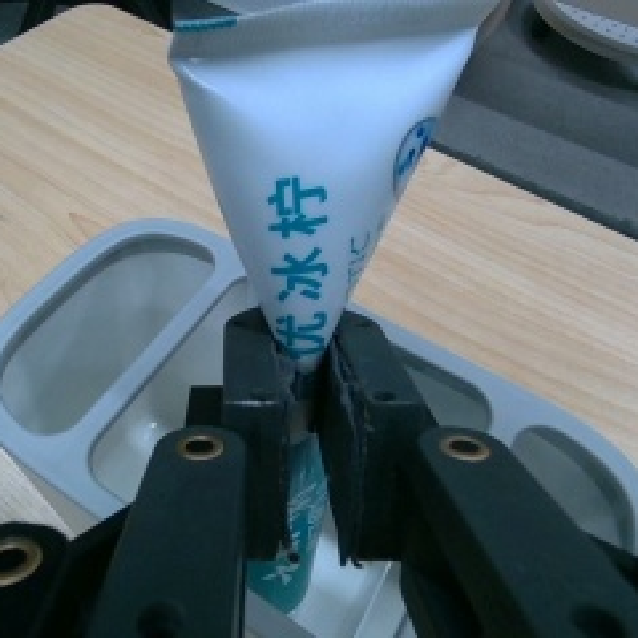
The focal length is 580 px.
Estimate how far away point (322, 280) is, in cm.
8.4
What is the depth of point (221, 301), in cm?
15.3
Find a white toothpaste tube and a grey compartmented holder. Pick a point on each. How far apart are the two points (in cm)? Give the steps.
White toothpaste tube: pixel (315, 78), depth ≈ 7.0 cm
Grey compartmented holder: pixel (97, 352), depth ≈ 17.6 cm
Offset in the image plane ≈ 6.7 cm
Depth offset = 17.6 - 7.0 = 10.6 cm
Distance = √(offset in the image plane² + depth offset²) = √(6.7² + 10.6²) = 12.5 cm
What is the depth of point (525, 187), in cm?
127.6
